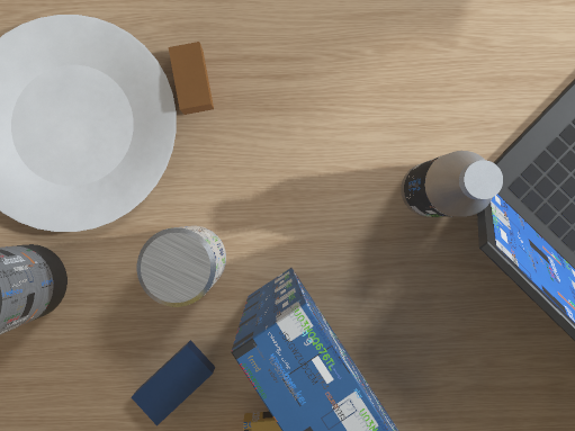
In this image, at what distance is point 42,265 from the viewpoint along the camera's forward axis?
0.565m

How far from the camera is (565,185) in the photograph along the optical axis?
0.619 meters

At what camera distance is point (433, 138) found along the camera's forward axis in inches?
24.73

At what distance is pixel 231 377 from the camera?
62.2cm

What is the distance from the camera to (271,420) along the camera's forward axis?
59.5cm

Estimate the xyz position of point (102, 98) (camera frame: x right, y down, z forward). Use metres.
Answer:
(-0.191, -0.121, 0.615)

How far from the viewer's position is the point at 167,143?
60.1 cm

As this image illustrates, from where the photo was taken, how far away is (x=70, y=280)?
2.026 ft

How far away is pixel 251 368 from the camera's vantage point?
0.362 metres

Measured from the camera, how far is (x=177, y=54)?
0.590 meters
